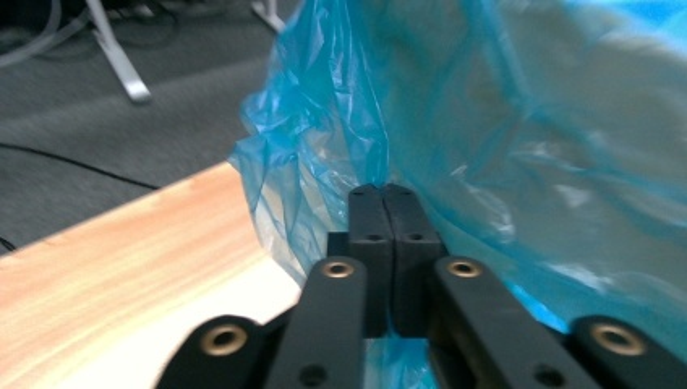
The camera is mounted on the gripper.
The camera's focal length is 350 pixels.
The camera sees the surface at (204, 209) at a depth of 362 millimetres.
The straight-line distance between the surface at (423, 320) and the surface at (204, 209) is 325 millimetres.
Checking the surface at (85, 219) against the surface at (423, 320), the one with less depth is the surface at (423, 320).
